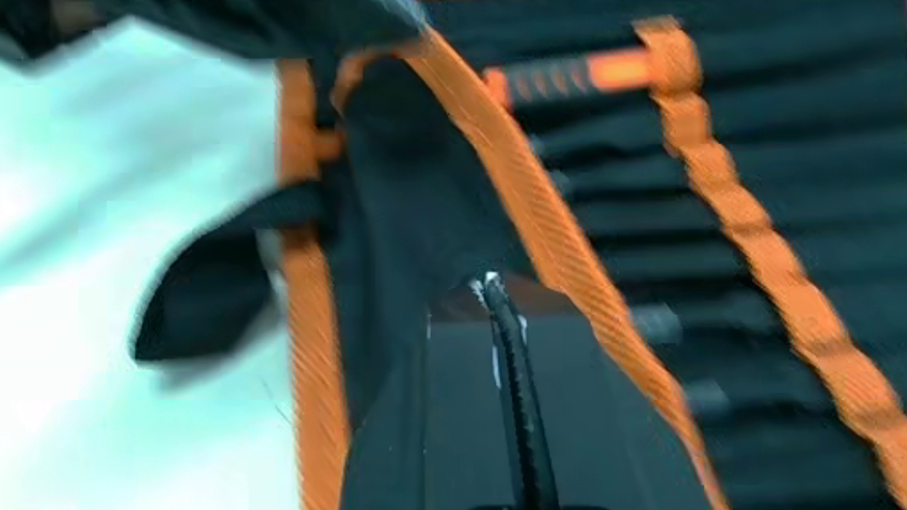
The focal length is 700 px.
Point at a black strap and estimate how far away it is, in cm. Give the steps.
Pixel: (212, 292)
Endpoints: (156, 360), (302, 181)
Size in pixels = sqrt((302 - 156)**2 + (360 - 181)**2) = 231 px
True size ~ 4.7 cm
Depth = focal length * true size / size in pixels = 700 * 4.7 / 231 = 14.2 cm
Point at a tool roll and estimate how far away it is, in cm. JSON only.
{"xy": [678, 123], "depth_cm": 16.2}
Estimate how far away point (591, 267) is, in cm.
12.8
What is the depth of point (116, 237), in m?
0.164
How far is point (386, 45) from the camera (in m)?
0.125
